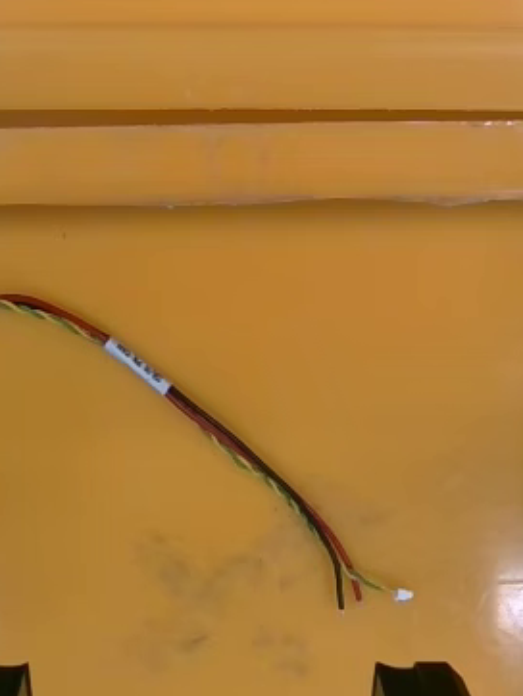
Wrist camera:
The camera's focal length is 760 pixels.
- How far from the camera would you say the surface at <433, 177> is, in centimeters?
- ~15.4 cm
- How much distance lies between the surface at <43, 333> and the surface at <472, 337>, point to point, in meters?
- ~0.130 m
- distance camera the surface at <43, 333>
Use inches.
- ~8.9 in
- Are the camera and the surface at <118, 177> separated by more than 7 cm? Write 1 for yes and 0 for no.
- 1
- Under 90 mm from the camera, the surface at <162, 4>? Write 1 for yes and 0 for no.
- 0
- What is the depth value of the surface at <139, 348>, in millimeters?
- ~229 mm
